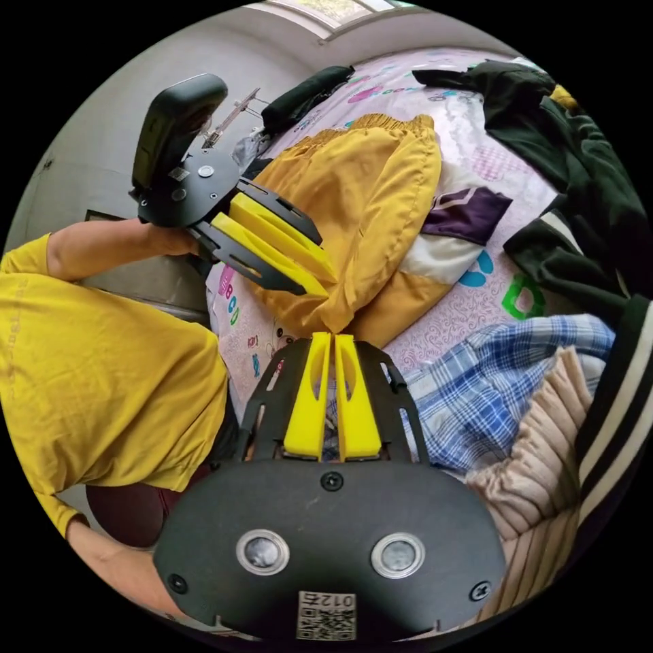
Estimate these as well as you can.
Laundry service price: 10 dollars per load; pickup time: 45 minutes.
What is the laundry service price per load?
The laundry service price is 10 dollars per load.
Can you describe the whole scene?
Two black grippers with bright fingertips are being used near a pile of clothes spread over a patterned sheet. One gripper is held by a person at the left, and it reaches toward a garment with an elastic waistband. Plaid, pleated and dark striped garments lie to the right.
Please report the distance between the lens and pixel (378, 223). No need to be exact.
152mm
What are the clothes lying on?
A pink and white patterned bed sheet
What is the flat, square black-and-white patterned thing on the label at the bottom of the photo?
A QR code
